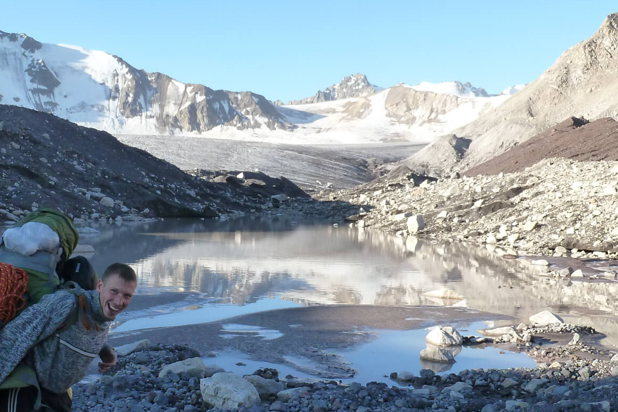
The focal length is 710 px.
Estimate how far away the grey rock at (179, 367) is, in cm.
553.5
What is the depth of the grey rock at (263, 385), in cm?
529.3
